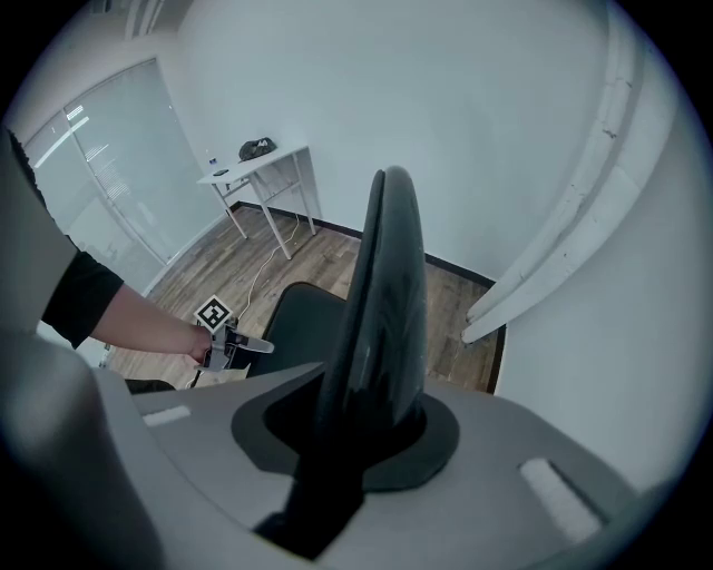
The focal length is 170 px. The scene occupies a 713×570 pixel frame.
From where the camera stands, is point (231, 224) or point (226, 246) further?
point (231, 224)

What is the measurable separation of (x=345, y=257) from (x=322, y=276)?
0.256 metres

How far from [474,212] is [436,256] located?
0.437 metres

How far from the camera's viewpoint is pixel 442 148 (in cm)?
66.5

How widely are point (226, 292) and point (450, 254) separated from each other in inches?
74.28

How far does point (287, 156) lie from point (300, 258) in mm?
852

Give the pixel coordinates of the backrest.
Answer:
[384, 301]

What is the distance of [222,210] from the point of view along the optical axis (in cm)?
215.8

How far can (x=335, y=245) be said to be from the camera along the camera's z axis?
1485 mm

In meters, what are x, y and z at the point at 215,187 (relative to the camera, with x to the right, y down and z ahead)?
(-1.330, -0.917, 1.222)

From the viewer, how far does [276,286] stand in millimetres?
1292

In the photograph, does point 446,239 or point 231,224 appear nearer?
point 446,239

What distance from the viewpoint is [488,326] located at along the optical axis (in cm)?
69.2

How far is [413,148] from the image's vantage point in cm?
74.1

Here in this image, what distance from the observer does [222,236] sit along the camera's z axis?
6.198 ft

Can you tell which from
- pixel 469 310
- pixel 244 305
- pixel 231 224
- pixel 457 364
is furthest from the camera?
pixel 231 224

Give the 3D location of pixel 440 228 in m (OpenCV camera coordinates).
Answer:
(0.573, -0.355, 1.010)

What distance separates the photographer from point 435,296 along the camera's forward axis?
1094mm
